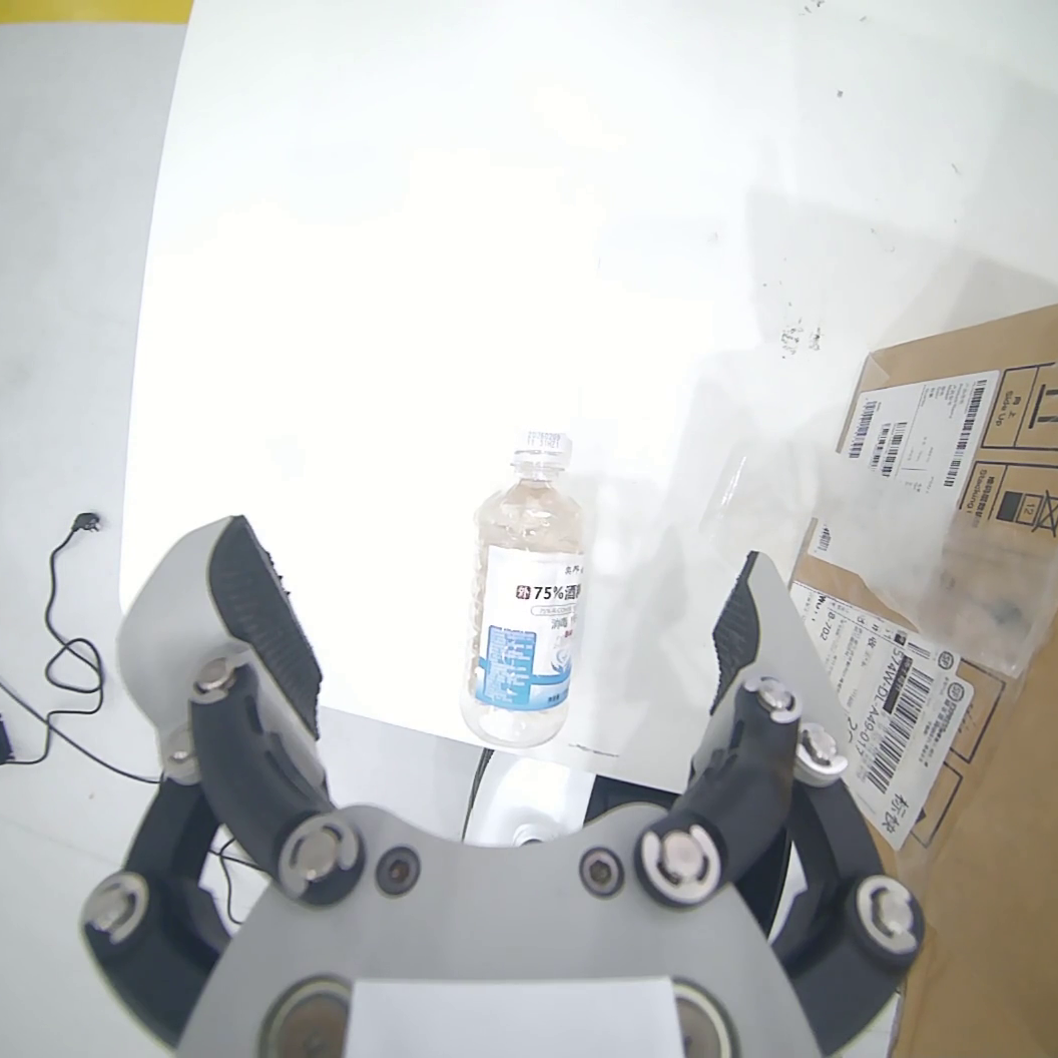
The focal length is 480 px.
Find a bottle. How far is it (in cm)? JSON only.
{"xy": [528, 527], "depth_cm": 25.7}
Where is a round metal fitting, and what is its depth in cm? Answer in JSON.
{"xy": [114, 909], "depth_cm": 6.0}
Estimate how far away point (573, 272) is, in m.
0.28
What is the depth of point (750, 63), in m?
0.26
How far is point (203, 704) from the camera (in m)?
0.08
